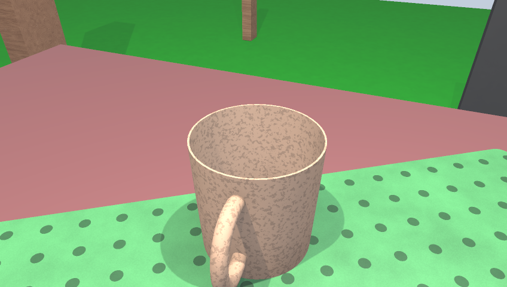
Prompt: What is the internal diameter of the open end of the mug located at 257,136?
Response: ~8.5 centimeters.

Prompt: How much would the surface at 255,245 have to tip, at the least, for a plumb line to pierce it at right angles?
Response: ~88 deg.

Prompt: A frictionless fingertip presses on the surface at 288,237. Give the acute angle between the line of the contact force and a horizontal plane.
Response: ~2 deg.

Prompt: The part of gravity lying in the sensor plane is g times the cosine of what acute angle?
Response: ~33 deg.

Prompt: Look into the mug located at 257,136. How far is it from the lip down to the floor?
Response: ~8.4 centimeters.

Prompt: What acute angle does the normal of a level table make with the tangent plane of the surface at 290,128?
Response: ~2 deg.

